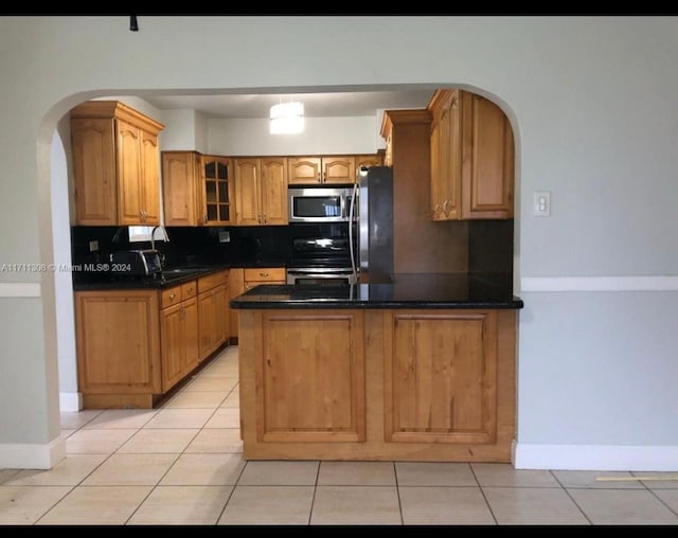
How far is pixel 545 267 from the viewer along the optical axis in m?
2.45

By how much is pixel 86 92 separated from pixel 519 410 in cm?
264

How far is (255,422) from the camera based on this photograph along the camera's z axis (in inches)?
103

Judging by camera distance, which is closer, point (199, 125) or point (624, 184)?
point (624, 184)

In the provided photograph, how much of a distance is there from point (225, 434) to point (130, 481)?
0.67 metres

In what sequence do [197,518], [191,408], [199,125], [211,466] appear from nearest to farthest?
[197,518], [211,466], [191,408], [199,125]

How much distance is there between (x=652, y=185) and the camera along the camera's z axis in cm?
239

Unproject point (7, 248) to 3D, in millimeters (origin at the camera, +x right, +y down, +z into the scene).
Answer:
(-1640, -102, 2504)

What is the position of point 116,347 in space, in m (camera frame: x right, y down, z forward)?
(-1.54, 0.55, 3.49)

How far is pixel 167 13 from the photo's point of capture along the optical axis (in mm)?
1200

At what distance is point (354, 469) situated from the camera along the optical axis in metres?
2.52

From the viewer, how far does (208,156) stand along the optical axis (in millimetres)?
5305

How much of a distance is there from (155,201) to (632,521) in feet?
13.0

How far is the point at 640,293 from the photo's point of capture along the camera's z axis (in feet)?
7.98

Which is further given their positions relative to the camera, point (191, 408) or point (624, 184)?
point (191, 408)

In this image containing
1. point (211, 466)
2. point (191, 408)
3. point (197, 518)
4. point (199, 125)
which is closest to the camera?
point (197, 518)

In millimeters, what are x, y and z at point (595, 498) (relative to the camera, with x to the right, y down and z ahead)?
(1129, 1008, 2223)

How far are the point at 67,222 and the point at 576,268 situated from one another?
10.5 feet

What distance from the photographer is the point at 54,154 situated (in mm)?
3451

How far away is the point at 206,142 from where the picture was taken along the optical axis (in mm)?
5453

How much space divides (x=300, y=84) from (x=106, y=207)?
6.38 feet

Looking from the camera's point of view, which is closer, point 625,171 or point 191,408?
point 625,171

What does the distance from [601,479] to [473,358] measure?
31.5 inches
